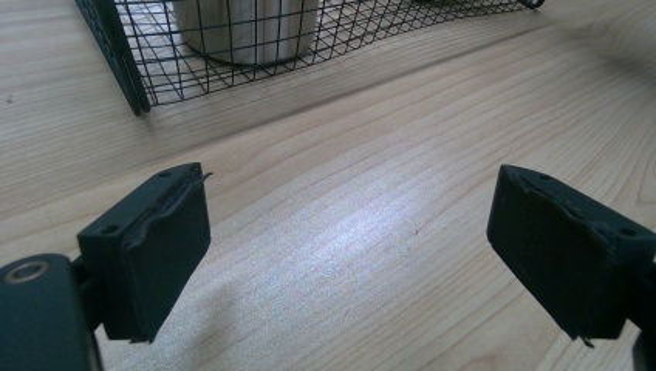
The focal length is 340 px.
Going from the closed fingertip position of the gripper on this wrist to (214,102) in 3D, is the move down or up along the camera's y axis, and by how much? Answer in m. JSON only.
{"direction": "up", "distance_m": 0.047}

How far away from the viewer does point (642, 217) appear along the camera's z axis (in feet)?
0.597

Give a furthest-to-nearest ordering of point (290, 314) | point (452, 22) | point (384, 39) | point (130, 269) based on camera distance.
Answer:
point (452, 22) → point (384, 39) → point (290, 314) → point (130, 269)

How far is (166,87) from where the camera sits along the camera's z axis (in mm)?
182

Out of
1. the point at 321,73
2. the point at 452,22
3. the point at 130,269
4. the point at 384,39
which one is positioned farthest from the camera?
the point at 452,22

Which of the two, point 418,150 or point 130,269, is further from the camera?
point 418,150

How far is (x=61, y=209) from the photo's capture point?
133 millimetres

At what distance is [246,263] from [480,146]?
146 mm

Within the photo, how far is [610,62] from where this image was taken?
283mm

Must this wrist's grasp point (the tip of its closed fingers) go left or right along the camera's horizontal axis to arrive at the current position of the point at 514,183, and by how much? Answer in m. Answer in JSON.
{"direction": "right", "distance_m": 0.039}

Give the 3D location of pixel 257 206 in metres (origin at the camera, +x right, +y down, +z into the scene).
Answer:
(-0.031, 0.009, 0.148)

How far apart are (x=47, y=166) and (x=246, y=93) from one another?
98 mm

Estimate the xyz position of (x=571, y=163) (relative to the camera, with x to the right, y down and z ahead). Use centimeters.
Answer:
(14.5, -1.4, 19.9)

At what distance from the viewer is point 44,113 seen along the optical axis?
160 mm

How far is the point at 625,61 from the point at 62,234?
16.31 inches

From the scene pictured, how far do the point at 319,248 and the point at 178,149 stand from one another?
0.082 meters

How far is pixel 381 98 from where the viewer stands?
8.09 inches

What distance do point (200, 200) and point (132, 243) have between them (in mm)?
29

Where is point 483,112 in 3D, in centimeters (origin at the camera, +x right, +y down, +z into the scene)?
(9.9, -4.7, 21.4)

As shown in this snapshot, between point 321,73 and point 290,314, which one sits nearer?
point 290,314

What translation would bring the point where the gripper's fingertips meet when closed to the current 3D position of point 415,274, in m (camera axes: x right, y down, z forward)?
(0.027, 0.035, 0.029)

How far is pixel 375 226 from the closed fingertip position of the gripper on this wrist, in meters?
0.044

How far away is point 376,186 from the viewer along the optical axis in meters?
0.165

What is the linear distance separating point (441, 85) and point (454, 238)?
0.381ft

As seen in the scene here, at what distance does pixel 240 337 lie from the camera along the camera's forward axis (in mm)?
117

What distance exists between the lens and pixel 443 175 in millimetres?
176

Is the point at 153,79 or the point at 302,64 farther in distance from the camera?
the point at 302,64
